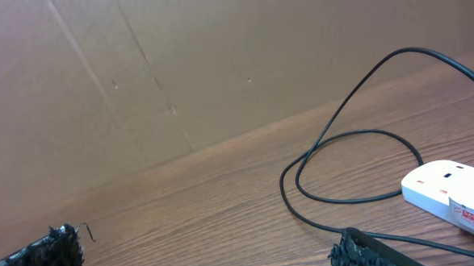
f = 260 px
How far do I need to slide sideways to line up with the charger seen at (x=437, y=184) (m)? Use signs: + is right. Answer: +0.228
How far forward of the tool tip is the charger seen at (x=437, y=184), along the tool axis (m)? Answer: 0.153
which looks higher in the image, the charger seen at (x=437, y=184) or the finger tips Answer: the charger seen at (x=437, y=184)
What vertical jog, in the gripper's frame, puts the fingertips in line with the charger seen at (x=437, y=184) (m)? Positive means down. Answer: +0.077
